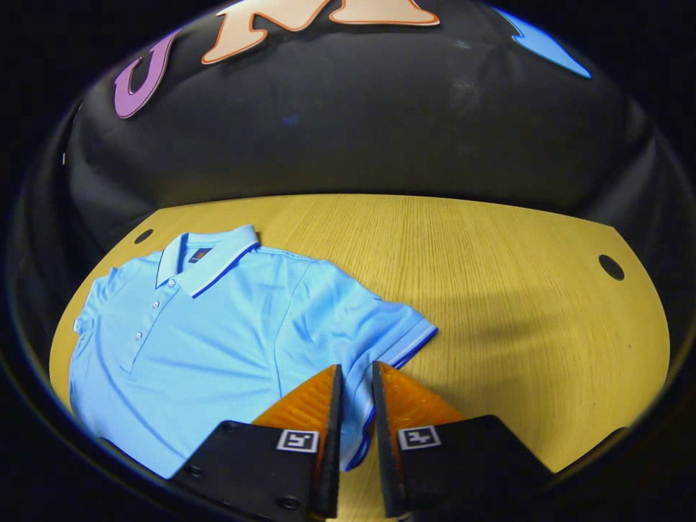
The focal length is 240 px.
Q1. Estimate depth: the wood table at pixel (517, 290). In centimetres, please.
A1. Approximately 17.3 cm

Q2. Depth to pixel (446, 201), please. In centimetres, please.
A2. Approximately 30.7 cm

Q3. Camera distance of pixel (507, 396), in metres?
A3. Approximately 0.104 m

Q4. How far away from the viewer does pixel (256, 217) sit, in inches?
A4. Approximately 13.2 in

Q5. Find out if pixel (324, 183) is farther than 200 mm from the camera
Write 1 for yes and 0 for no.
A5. 1

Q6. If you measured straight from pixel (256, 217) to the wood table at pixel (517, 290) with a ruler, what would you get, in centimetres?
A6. Approximately 35.9 cm

